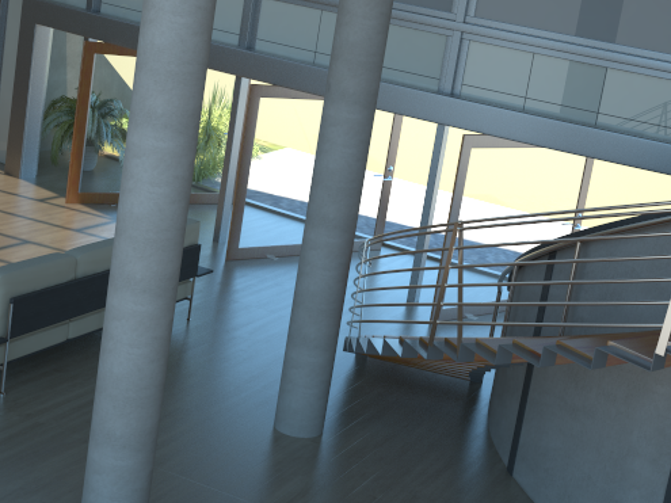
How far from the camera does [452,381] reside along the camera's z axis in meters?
10.8

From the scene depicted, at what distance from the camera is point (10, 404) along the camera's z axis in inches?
353

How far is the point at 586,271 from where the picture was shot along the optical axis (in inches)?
319

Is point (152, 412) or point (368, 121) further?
point (368, 121)

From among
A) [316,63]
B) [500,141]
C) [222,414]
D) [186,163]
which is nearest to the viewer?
[186,163]

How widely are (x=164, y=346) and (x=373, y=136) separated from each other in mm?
7707

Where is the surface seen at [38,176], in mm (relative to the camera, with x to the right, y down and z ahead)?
(-3817, -972, 15765)

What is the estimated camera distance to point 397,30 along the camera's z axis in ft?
41.0

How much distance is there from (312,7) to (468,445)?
560 cm

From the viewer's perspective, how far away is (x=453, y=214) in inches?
474

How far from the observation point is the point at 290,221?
13.8 m

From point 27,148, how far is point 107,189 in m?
1.34

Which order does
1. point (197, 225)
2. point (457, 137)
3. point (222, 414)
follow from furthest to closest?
point (457, 137) → point (197, 225) → point (222, 414)

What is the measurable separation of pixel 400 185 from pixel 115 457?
12330mm

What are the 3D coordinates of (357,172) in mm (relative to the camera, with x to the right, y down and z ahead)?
(158, -568, 8652)

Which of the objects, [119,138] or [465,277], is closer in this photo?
[465,277]

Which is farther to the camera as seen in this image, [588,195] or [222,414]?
[588,195]

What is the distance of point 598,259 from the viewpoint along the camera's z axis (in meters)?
6.09

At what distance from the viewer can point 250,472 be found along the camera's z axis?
27.8ft

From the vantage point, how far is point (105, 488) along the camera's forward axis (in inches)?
275

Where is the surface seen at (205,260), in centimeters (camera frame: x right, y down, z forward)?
(-141, 10, 1323)

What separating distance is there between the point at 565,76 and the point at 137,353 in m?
6.49

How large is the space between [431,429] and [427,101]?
3.88 meters
